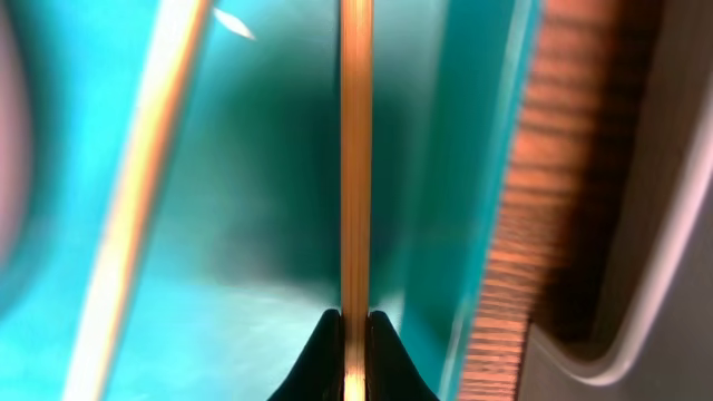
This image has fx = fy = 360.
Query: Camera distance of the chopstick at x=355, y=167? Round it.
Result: 9 centimetres.
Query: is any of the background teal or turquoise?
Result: Yes, a lot of it.
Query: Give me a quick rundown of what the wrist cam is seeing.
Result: A slim wooden stick runs down the middle of the view to a pair of black gripper tips, with a second, blurrier stick to its left. Behind them is a shiny teal surface, with a rounded pinkish shape at the left edge. On the right there's a brown, wood-like striped surface and part of a grey object with a pale curved edge.
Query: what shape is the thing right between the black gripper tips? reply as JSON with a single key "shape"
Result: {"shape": "long thin straight rod"}
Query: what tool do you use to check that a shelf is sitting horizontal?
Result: A spirit level
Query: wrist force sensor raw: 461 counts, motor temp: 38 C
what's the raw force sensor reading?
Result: 461 counts
